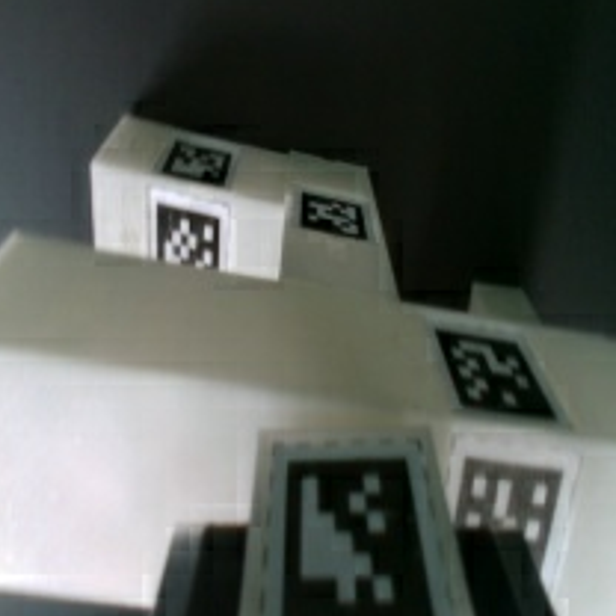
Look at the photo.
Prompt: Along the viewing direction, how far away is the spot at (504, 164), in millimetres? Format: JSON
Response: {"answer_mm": 179}

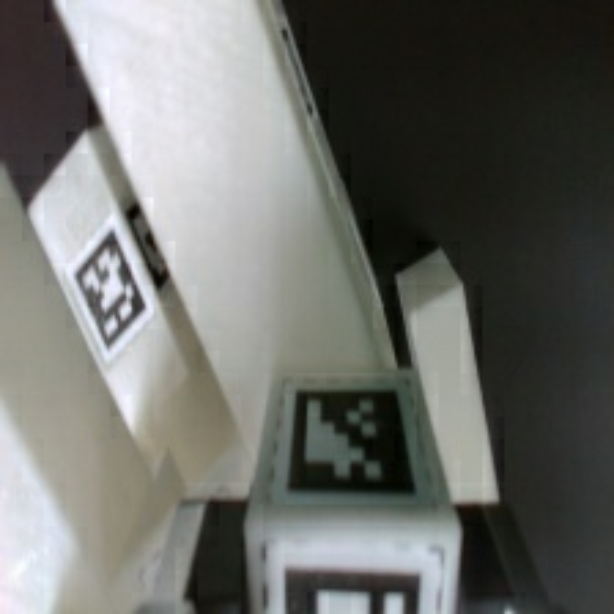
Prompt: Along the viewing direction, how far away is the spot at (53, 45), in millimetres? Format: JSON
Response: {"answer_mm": 175}

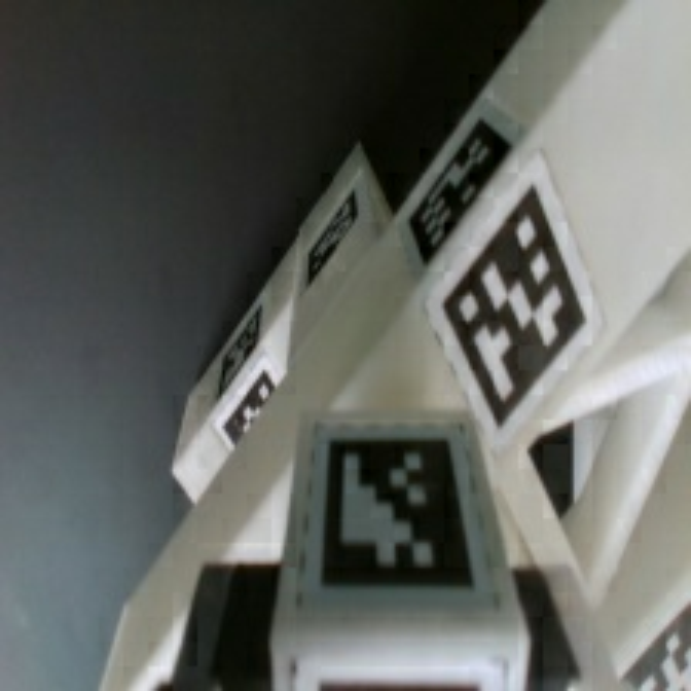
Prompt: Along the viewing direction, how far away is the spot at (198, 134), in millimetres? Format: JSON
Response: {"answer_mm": 179}

